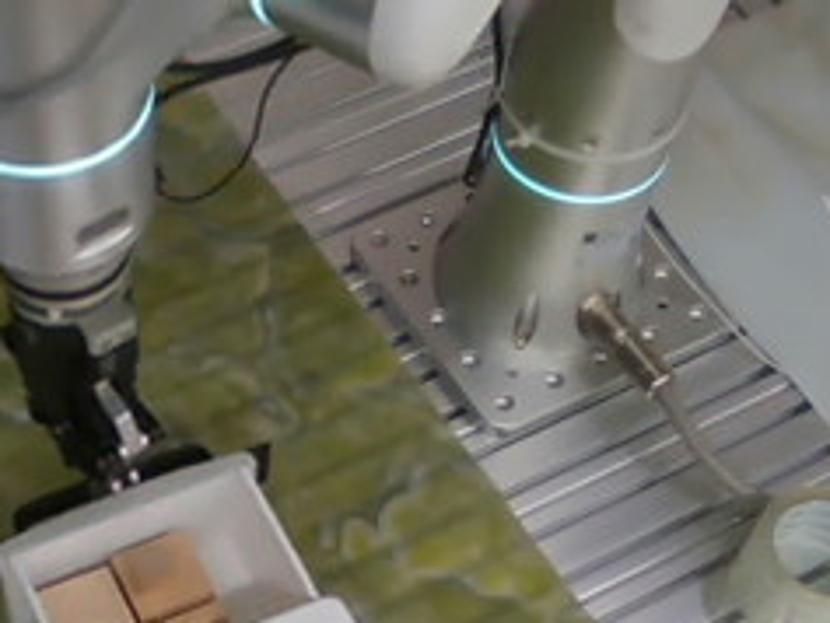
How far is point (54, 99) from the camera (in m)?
0.663
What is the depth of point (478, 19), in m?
0.680
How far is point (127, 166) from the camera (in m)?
0.724
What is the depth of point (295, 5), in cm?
67.5
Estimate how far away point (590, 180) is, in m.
1.098
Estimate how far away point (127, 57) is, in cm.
66.8
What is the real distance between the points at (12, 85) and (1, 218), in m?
0.088
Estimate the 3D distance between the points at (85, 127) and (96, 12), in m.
0.059
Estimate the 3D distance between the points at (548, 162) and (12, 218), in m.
0.502
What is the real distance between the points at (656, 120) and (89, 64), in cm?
54.3
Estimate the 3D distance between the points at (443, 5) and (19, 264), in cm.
22.9
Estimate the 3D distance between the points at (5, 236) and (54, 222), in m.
0.028
